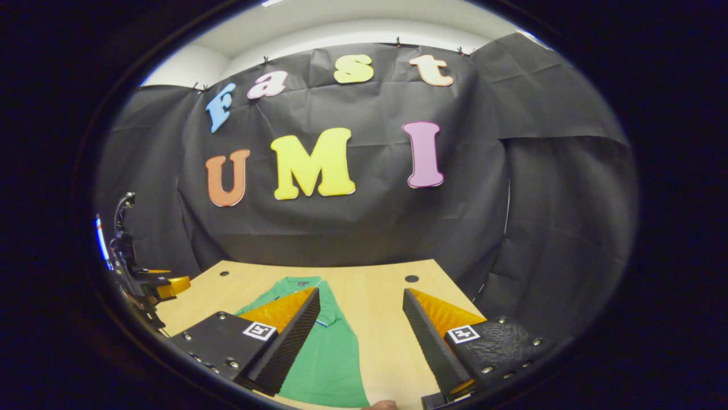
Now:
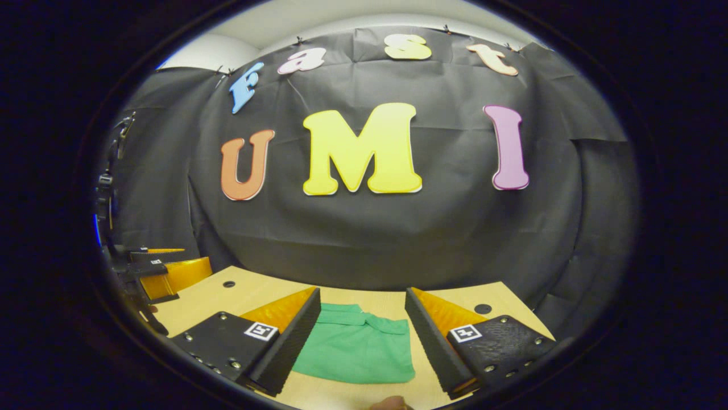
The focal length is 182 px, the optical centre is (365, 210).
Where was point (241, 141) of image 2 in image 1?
[222, 158]
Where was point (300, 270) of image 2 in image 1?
[276, 256]
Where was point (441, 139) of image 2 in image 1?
[369, 153]
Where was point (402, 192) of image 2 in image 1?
[342, 194]
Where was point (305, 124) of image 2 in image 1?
[271, 146]
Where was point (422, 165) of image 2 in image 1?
[355, 174]
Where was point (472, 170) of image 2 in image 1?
[391, 175]
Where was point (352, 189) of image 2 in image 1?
[308, 194]
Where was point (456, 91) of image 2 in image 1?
[386, 110]
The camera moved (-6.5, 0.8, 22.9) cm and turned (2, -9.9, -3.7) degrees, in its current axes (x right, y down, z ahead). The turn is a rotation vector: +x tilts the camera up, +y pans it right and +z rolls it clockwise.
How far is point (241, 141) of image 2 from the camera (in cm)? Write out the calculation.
Same point in image 1: (222, 158)
Lens distortion: too large to triangulate
Estimated depth ≈ 55.9 cm
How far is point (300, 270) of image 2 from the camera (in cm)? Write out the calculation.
Same point in image 1: (276, 256)
Lens distortion: too large to triangulate
Estimated depth ≈ 56.0 cm
